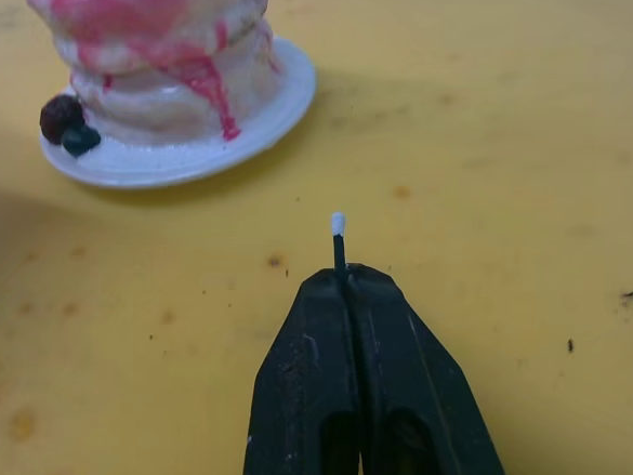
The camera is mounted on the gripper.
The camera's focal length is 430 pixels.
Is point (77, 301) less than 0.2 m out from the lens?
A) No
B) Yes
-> B)
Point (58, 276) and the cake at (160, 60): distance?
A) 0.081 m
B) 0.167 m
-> A)
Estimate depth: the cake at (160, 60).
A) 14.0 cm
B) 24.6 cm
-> A)
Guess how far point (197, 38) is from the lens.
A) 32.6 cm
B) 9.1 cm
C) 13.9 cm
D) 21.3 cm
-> C)
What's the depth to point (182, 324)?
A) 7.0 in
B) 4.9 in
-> B)
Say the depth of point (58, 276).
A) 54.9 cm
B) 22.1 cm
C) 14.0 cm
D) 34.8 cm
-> C)
